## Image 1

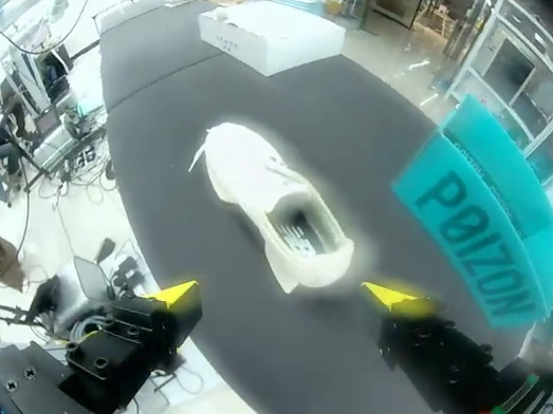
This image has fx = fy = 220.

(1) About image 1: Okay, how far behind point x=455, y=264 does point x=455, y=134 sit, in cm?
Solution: 11.1 cm
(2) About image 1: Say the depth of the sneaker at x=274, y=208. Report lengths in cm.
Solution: 23.0 cm
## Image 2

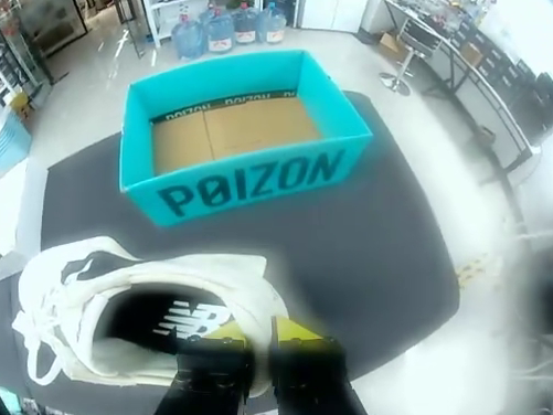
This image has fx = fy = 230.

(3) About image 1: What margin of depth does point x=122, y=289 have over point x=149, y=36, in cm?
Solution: 15.8 cm
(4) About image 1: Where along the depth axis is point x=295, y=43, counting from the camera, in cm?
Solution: 43.7 cm
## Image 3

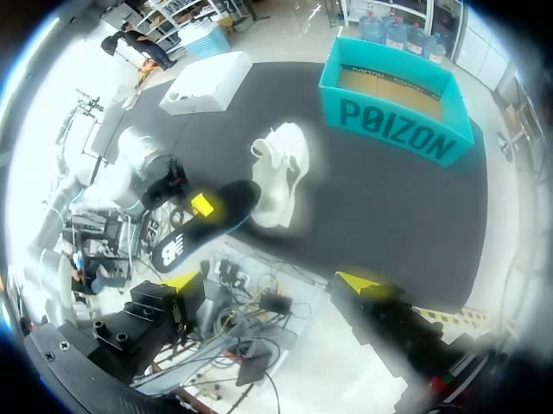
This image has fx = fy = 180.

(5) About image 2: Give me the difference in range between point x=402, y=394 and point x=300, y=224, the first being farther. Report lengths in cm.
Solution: 46.0 cm
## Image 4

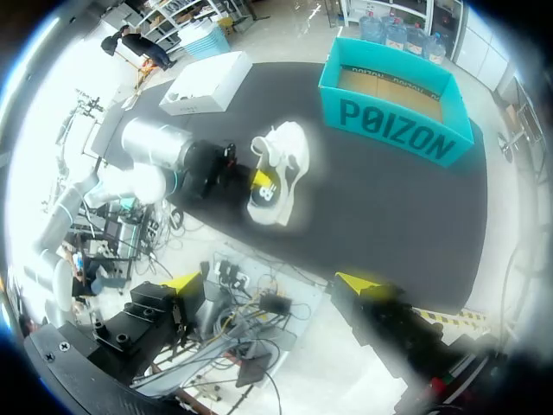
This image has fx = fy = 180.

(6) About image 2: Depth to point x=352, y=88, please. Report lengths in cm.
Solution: 185.9 cm
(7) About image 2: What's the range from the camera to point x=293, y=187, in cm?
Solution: 44.6 cm
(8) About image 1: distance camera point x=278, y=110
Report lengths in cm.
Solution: 42.6 cm
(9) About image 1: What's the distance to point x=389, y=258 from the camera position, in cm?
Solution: 31.0 cm
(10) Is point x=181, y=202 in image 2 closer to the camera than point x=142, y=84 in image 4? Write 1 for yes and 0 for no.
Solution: 1
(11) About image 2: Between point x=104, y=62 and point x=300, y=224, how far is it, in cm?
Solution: 325.9 cm
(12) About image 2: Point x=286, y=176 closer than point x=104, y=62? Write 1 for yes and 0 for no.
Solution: 1
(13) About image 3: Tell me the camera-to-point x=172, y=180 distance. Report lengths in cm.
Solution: 32.3 cm
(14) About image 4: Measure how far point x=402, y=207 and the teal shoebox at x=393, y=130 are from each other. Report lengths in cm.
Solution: 19.5 cm
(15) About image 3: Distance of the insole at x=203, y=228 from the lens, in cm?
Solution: 30.6 cm
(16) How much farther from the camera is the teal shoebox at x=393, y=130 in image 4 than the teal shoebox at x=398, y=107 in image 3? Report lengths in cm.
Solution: 7.3 cm
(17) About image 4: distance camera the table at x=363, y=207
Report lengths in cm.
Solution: 40.5 cm
